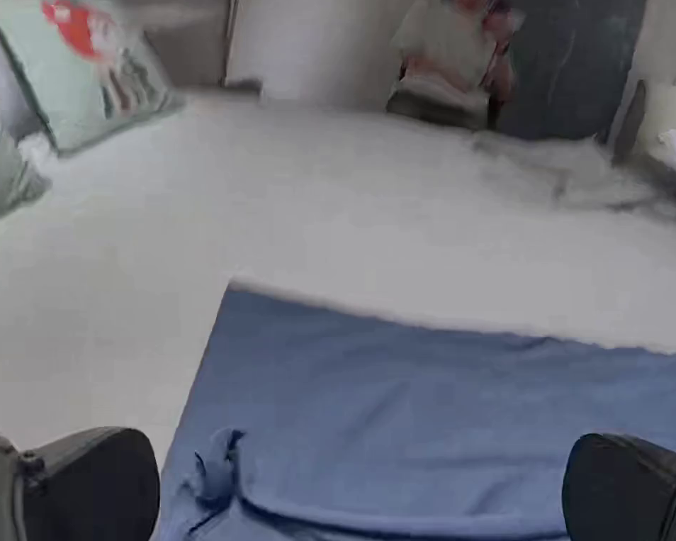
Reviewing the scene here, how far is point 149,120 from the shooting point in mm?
832

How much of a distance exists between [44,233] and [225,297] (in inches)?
11.11

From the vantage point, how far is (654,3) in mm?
1762

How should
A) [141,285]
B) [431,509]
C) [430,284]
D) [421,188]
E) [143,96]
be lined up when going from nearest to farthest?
[431,509] → [141,285] → [430,284] → [421,188] → [143,96]

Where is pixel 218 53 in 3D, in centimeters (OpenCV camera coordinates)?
(-75.7, -132.0, 218.3)

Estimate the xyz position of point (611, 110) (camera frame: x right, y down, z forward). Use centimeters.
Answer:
(194.4, -112.4, 228.3)

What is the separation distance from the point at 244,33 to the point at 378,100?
3.211ft

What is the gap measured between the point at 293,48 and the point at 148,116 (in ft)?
5.91

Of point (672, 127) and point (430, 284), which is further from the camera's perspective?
point (672, 127)

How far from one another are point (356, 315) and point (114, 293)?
250 mm

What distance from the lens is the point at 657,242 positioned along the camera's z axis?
2.236 feet

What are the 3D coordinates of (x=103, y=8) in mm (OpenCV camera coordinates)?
(-582, -615, 729)

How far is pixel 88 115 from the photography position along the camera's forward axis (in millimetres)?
664

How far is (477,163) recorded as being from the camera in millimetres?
874

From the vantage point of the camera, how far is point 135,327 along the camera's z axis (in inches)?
13.64

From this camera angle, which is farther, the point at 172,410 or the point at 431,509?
the point at 172,410

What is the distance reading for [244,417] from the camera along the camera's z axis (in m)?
0.29

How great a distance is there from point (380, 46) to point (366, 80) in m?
0.24

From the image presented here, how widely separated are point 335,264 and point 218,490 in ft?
0.95

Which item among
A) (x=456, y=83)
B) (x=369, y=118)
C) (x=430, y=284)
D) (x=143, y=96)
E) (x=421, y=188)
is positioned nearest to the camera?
(x=430, y=284)

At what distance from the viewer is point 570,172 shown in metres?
0.86

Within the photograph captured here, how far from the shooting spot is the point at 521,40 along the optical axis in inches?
84.16

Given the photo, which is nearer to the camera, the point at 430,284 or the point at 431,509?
the point at 431,509
